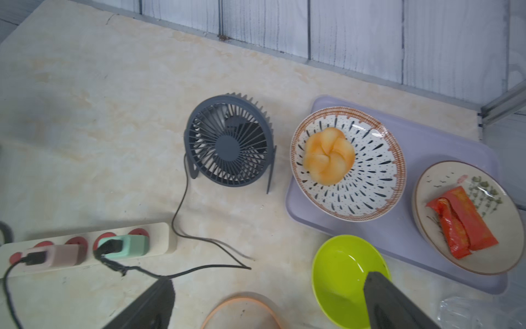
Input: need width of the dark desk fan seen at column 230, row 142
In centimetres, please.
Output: 13.2 cm
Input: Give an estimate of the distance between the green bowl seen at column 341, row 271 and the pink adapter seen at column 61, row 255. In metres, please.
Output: 0.389 m
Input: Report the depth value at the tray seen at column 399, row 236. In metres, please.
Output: 0.318 m
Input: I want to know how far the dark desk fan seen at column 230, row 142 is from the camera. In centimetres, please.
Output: 26.3 cm
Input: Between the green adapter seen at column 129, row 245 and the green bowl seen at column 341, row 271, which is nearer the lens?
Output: the green adapter
